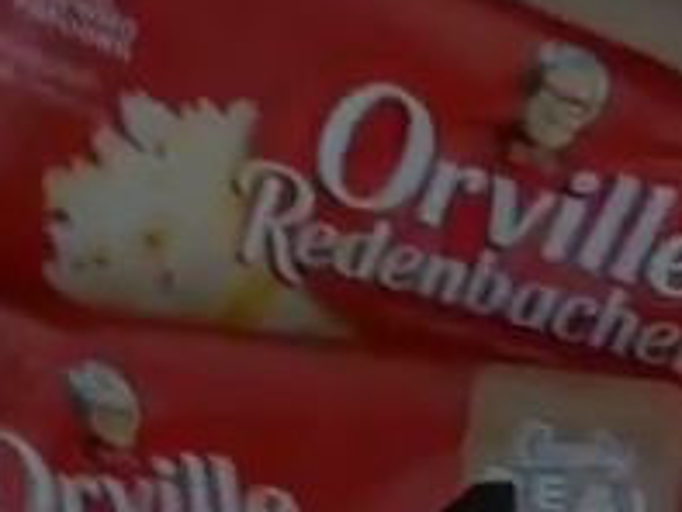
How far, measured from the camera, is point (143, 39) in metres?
0.167

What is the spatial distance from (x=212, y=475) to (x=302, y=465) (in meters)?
0.014

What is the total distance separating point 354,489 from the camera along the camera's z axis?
0.169 metres

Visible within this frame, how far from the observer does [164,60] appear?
0.547 feet

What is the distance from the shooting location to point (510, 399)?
0.525 ft

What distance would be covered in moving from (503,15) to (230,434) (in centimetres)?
7.3

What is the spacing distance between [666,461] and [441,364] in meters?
0.036

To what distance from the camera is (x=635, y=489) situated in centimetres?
15.8

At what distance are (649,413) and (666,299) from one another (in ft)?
0.055

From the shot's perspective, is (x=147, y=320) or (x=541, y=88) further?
(x=147, y=320)

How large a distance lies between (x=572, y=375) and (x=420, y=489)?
2.9cm

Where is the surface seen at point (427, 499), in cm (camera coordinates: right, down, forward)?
(1.3, 3.6, 16.7)

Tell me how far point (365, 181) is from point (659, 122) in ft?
0.137

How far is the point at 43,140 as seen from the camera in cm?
17.8

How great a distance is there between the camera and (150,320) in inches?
6.93

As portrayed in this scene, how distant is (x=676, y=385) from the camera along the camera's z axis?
0.155 meters

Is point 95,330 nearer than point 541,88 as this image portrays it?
No

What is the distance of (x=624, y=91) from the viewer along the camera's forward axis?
0.148 metres

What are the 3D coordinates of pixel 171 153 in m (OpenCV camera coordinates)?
(-0.023, -0.014, 0.171)

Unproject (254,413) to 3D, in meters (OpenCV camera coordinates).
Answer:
(-0.012, 0.023, 0.170)
